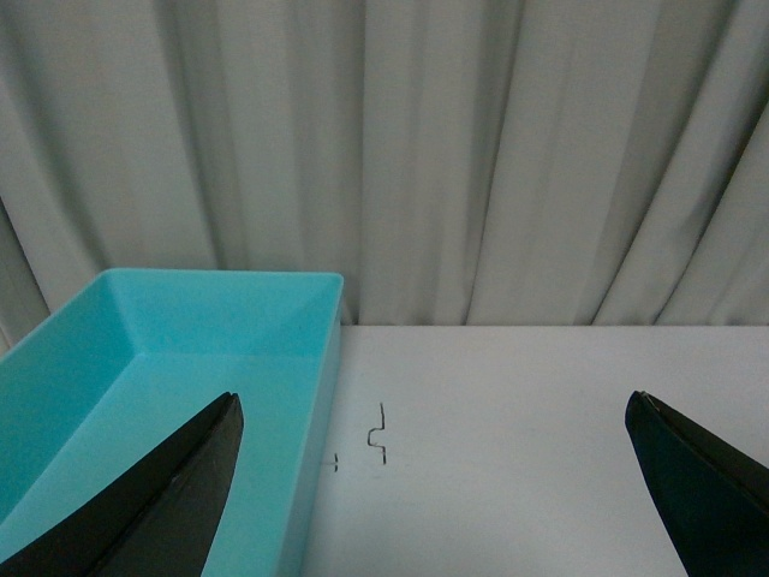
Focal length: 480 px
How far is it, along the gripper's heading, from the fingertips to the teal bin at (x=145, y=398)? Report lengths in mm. 274
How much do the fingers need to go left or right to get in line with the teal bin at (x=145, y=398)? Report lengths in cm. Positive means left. 23.9
